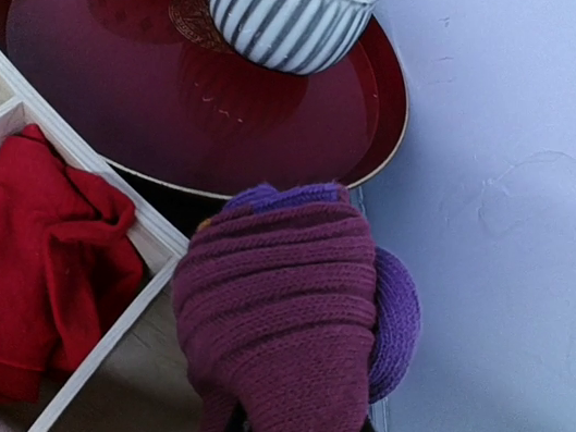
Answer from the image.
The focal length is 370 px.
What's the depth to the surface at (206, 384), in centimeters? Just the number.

8.0

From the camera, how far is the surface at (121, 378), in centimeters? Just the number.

13.2

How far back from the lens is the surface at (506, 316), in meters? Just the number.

0.175

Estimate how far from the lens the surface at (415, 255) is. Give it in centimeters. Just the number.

24.6

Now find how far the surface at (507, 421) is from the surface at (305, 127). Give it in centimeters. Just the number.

21.7

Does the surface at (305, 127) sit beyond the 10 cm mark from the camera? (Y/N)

Y

